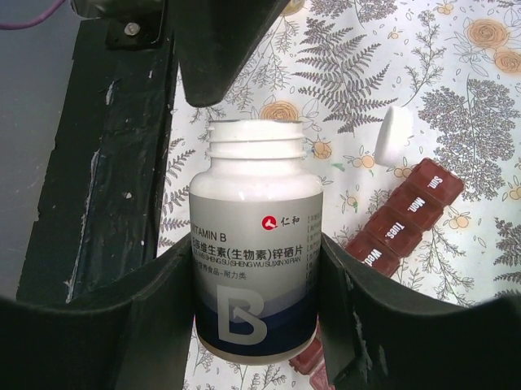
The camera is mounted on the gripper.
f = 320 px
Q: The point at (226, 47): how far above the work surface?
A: 18.6 cm.
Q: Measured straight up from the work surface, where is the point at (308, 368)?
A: 2.3 cm.
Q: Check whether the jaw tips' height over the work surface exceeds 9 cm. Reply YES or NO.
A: YES.
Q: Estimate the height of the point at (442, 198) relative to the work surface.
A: 2.1 cm.
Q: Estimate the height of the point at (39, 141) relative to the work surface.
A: 0.0 cm.
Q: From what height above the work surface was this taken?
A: 27.9 cm.
